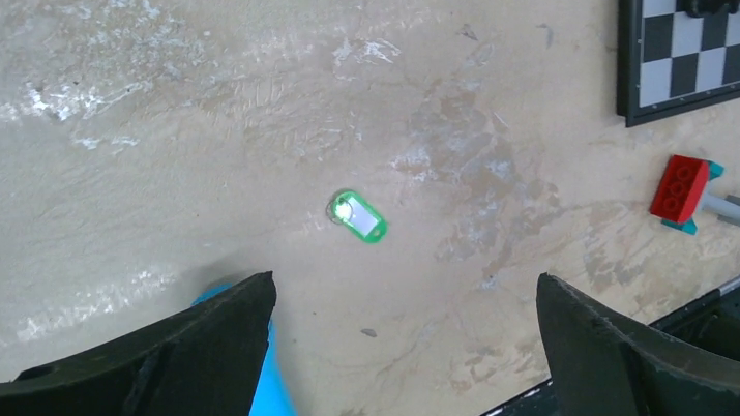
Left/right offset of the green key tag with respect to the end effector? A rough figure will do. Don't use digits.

left forty-seven millimetres

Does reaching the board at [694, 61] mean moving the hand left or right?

right

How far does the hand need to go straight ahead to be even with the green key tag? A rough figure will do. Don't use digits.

one hundred twenty-seven millimetres

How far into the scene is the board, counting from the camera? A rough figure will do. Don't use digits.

three hundred ninety-two millimetres

